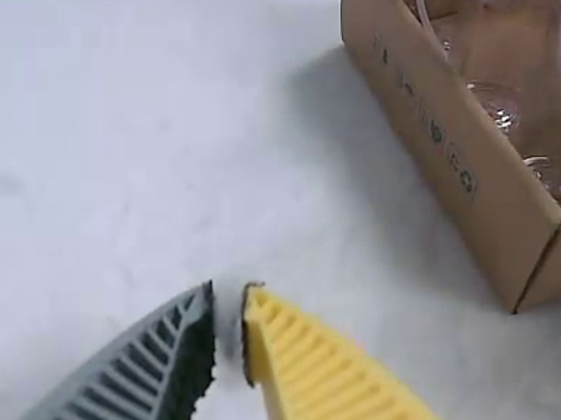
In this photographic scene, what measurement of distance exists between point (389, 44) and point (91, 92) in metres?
0.14

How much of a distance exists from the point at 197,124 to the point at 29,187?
0.242 feet

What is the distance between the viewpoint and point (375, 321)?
20.7cm

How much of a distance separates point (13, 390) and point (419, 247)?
0.471ft

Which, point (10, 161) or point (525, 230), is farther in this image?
point (10, 161)

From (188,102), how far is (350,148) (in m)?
0.08

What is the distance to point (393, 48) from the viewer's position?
24.3 centimetres

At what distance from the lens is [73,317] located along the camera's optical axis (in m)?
0.21

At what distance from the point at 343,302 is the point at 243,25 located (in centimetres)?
16.2

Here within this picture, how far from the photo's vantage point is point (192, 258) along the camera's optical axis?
0.740 ft

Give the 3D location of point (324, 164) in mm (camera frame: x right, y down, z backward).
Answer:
(18, -18, -249)

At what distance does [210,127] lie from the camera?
0.871 ft

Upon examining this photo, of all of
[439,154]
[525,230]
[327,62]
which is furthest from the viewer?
[327,62]

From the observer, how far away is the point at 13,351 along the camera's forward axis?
8.12 inches

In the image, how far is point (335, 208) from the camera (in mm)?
236

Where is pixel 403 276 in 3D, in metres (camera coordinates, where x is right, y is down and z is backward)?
(0.042, 0.023, -0.217)

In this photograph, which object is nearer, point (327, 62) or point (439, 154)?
point (439, 154)

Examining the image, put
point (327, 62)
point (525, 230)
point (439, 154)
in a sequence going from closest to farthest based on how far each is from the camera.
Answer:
1. point (525, 230)
2. point (439, 154)
3. point (327, 62)

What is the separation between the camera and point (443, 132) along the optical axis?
219 millimetres

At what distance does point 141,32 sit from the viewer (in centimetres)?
31.0

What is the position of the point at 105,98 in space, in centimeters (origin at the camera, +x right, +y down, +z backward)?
(-8.0, -5.1, -28.1)

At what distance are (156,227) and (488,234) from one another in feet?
0.39

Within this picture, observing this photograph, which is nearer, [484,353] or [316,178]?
[484,353]
